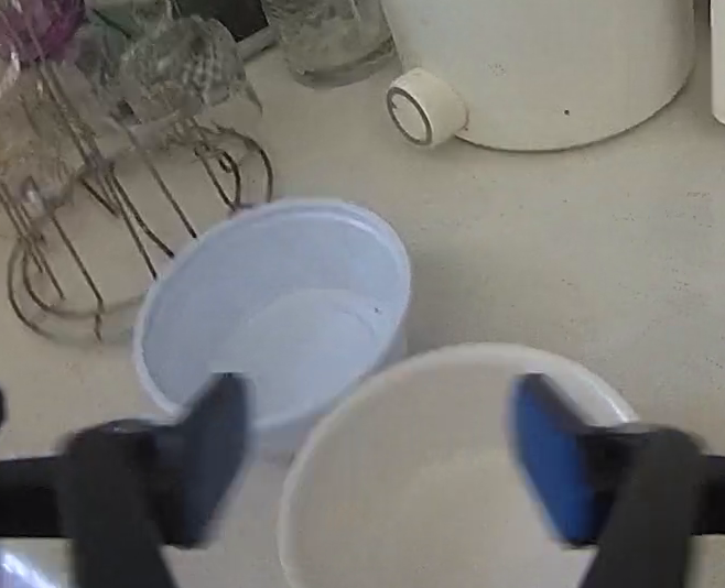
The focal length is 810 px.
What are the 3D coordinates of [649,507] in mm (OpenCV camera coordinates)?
(29, 22, 77)

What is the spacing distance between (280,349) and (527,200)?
0.134 metres

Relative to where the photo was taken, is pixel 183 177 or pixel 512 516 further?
pixel 183 177

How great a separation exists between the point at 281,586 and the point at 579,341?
5.89 inches

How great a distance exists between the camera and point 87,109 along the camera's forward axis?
1.367 ft

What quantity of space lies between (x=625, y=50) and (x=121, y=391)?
284mm

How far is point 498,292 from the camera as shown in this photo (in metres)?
0.350

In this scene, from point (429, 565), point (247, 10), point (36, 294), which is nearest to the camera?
point (429, 565)

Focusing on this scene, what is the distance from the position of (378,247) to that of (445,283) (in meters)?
0.041

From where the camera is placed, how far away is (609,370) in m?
0.307

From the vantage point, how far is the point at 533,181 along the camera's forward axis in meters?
0.386

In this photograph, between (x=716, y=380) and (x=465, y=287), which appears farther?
(x=465, y=287)

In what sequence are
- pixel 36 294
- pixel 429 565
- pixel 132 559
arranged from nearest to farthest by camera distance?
pixel 132 559 < pixel 429 565 < pixel 36 294

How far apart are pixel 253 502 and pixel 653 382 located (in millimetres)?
162

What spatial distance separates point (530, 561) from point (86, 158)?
0.319 meters

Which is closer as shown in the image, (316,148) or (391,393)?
(391,393)

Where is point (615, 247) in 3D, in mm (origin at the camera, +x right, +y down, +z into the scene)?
(111, -19, 346)

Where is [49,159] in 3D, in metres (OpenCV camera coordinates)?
(-0.172, -0.071, 0.419)

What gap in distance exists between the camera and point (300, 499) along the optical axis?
25.8cm

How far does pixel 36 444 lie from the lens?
36.5cm

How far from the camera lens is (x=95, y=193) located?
479mm

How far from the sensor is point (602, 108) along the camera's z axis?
37.0cm

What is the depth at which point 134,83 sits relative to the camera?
41.4cm
